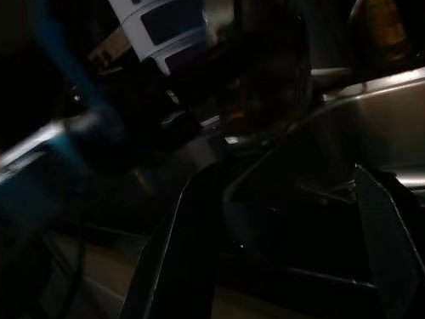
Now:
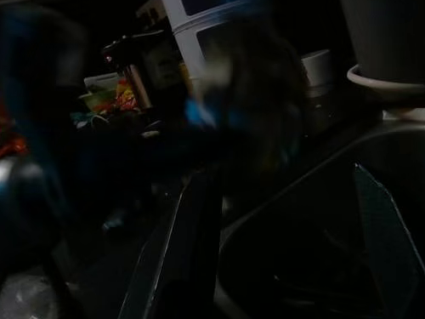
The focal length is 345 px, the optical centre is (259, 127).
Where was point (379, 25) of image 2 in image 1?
[308, 31]
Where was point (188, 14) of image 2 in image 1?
[155, 44]
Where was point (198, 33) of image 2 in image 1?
[166, 59]
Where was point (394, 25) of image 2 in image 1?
[319, 29]
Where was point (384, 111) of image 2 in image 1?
[324, 95]
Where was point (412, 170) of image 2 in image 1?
[352, 132]
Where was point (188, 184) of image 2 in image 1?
on the gripper
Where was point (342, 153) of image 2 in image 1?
[300, 127]
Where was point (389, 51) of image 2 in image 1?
[319, 48]
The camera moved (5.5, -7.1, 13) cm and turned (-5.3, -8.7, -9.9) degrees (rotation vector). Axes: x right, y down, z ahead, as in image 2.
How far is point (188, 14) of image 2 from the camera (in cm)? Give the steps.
Same point in image 1: (155, 44)
Lens distortion: small
Without the rotation = (155, 44) rotated by (5.3, 8.7, 9.9) degrees = (226, 0)
Shift in x = 226 - 188 = 38 px
Pixels from centre = 226 - 259 = -33 px
Depth = (focal length × move right - pixels from centre × move ahead) / shift = (345 × 5.5 - (-33) × 13) / 38 = (1897.5 - (-429)) / 38 = 2326.5 / 38 = 61.2 cm
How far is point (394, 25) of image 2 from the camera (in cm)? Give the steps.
Same point in image 1: (319, 29)
Lens distortion: small
Without the rotation = (319, 29) rotated by (5.3, 8.7, 9.9) degrees = (398, 6)
Shift in y = 6 - 25 = -19 px
Pixels from centre = 6 - 127 = -121 px
Depth = (focal length × move down - pixels from centre × move ahead) / shift = (345 × (-7.1) - (-121) × 13) / (-19) = (-2449.5 - (-1573)) / (-19) = -876.5 / (-19) = 46.1 cm
